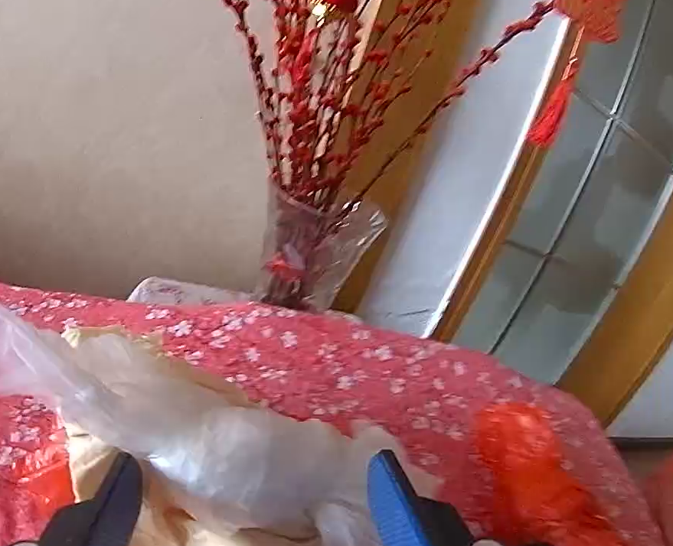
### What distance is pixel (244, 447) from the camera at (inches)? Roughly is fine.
Close to 5 inches.

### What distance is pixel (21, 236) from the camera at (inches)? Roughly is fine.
Close to 28 inches.

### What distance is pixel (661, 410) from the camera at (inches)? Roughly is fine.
Close to 65 inches.

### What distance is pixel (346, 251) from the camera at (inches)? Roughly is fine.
Close to 21 inches.

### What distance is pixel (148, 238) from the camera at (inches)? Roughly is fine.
Close to 31 inches.

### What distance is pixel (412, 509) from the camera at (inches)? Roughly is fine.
Close to 3 inches.

